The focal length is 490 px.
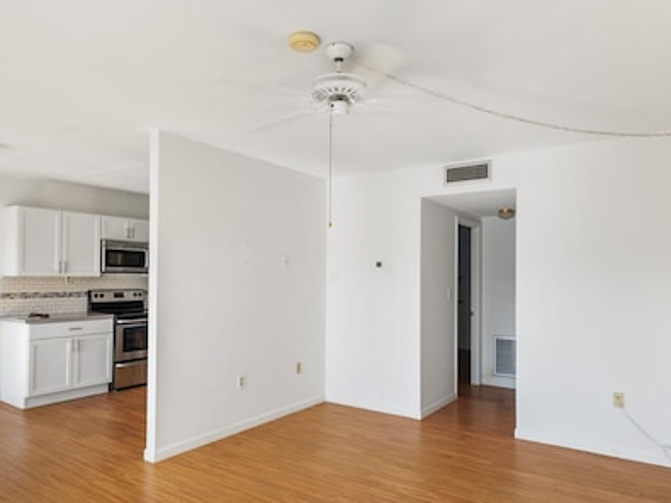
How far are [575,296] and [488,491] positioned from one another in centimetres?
177

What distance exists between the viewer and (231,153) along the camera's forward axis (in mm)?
4273

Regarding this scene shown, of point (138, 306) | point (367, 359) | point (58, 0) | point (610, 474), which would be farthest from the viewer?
point (138, 306)

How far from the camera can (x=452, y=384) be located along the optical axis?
5489mm

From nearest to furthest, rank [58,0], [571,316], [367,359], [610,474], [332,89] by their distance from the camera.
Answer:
[58,0] → [332,89] → [610,474] → [571,316] → [367,359]

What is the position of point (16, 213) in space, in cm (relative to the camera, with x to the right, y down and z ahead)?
(-344, -40, 522)

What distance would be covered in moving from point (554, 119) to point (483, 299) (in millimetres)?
3304

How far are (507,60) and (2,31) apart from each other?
92.5 inches

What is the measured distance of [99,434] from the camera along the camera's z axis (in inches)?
164

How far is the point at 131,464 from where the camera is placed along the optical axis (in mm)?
3459

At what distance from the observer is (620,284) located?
3.77 m

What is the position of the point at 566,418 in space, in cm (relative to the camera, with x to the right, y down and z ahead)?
(190, 139, 393)

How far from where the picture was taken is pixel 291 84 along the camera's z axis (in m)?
2.77

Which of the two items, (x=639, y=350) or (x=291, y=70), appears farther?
(x=639, y=350)

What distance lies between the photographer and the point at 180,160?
3.81 metres

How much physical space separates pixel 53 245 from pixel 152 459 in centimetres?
312

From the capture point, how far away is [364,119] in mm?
3416

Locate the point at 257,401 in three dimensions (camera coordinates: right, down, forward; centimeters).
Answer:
(-73, 141, 444)

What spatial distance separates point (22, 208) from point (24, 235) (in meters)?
0.29

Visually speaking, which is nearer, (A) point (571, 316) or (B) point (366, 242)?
(A) point (571, 316)

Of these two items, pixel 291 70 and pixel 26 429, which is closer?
pixel 291 70

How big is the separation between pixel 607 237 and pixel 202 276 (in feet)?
10.6

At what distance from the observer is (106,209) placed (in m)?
6.34
